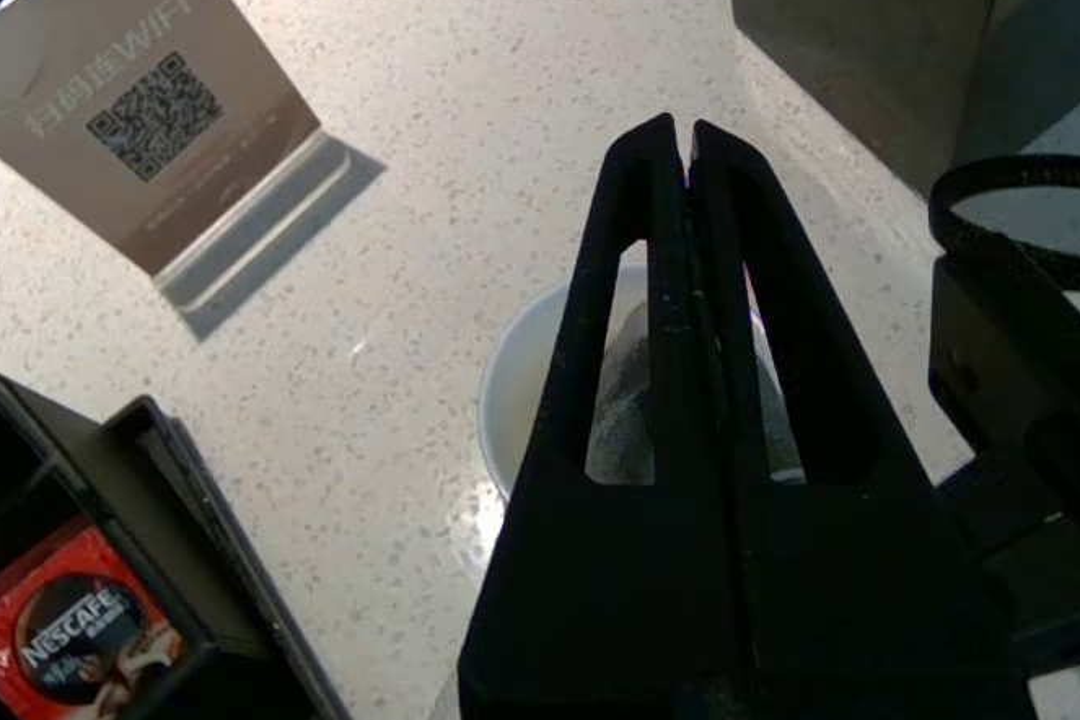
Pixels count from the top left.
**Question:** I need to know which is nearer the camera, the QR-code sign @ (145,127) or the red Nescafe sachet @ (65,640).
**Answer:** Comparing how far the QR-code sign @ (145,127) and the red Nescafe sachet @ (65,640) are from the camera, the nearer is the red Nescafe sachet.

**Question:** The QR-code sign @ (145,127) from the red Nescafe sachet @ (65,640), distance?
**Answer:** The QR-code sign @ (145,127) and the red Nescafe sachet @ (65,640) sit about 7.2 in from each other.

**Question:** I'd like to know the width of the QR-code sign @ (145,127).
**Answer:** Side to side, the width of the QR-code sign @ (145,127) is about 1.7 in.

